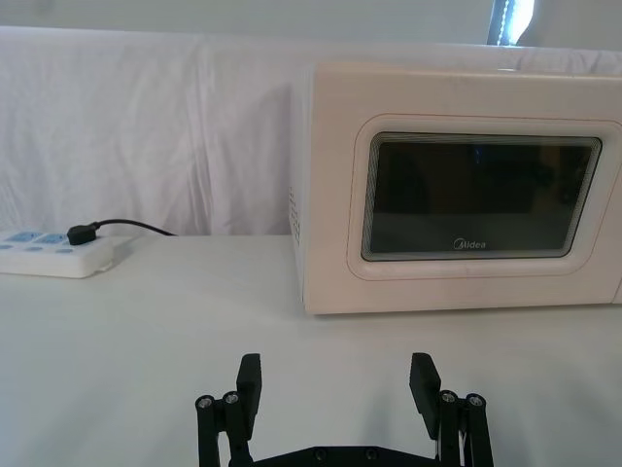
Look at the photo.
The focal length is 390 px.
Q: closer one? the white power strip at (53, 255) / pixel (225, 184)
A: The white power strip at (53, 255).
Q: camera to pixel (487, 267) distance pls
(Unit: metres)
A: 0.400 metres.
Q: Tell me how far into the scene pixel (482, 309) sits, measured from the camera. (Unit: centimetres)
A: 43.7 centimetres.
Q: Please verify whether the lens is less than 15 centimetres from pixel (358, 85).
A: No.
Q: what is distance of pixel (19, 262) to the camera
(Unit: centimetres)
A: 47.1 centimetres.
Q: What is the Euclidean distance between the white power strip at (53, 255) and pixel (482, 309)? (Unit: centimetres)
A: 51.3 centimetres.
